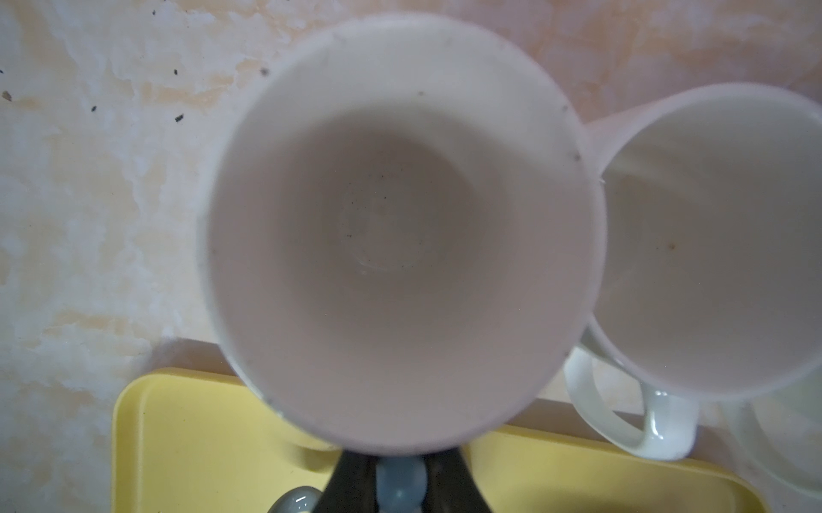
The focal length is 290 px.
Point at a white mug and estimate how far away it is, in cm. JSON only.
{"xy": [706, 321], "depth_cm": 9.9}
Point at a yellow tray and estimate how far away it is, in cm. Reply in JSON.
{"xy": [201, 456], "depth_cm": 18.9}
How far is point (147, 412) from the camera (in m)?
0.189
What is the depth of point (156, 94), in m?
0.172
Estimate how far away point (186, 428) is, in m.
0.188
